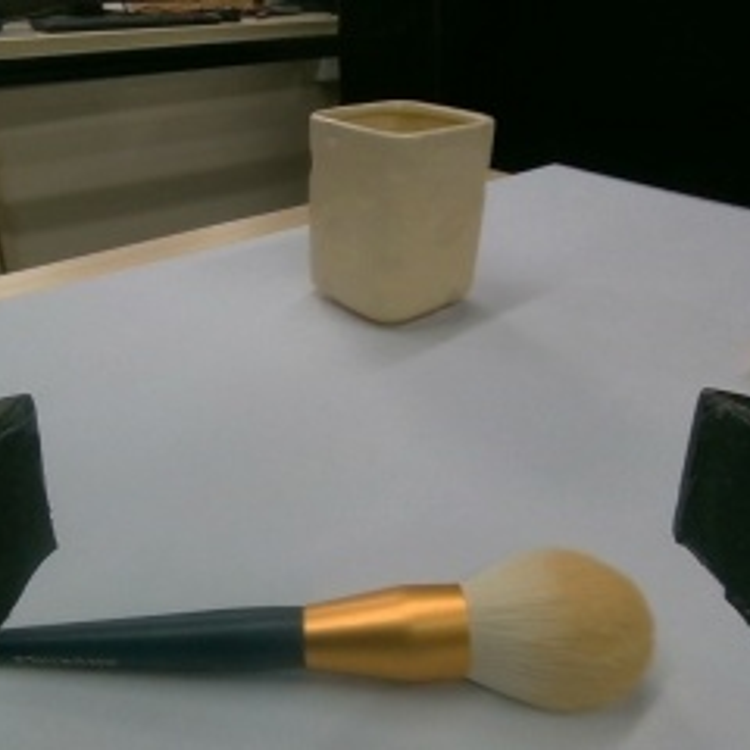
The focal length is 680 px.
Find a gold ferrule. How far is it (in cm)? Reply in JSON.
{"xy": [389, 632], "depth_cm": 18.7}
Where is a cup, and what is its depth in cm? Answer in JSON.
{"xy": [401, 151], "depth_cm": 33.5}
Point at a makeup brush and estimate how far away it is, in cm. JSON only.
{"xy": [535, 632], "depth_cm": 17.8}
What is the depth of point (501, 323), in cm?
39.9
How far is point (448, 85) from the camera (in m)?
1.298
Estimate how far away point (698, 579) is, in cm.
23.1
